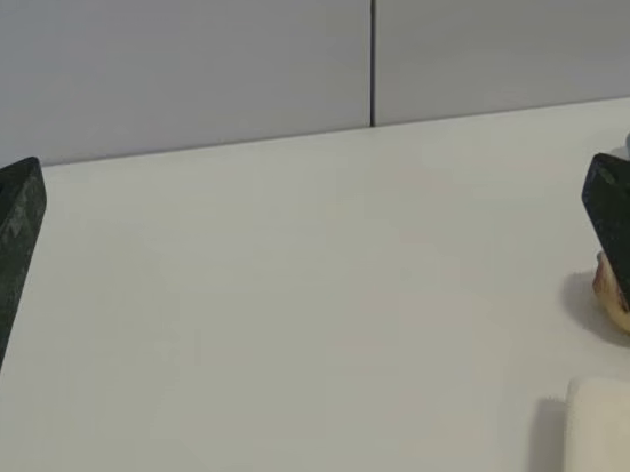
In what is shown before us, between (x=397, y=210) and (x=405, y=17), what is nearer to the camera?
(x=397, y=210)

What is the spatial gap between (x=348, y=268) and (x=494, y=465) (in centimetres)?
16.2

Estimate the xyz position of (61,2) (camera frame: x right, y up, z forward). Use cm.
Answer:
(-18.8, 17.2, 52.1)

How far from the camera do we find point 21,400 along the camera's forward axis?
0.393 m

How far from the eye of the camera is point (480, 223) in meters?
0.507

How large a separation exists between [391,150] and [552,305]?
20.3 centimetres

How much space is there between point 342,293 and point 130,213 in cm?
18.0

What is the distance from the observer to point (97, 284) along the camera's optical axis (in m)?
0.473

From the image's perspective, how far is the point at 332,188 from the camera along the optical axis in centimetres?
55.3

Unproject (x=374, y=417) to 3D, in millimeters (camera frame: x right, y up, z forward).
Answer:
(29, -90, 378)

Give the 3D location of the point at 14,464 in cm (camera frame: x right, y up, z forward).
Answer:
(-15.0, -11.4, 36.1)

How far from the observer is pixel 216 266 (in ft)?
1.579

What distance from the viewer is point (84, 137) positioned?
1.937 feet

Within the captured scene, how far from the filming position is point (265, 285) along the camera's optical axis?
0.464 m

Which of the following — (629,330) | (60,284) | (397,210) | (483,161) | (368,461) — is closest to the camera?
(368,461)

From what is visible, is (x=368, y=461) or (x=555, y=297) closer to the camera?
(x=368, y=461)

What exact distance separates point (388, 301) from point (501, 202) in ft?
0.432

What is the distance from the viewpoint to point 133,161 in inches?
23.65

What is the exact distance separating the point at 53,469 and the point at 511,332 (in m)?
0.253

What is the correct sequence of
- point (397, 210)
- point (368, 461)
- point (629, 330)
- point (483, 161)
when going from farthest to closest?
point (483, 161) > point (397, 210) > point (629, 330) > point (368, 461)

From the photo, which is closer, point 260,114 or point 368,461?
point 368,461

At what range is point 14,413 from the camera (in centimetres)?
38.6

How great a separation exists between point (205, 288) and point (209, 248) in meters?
0.042
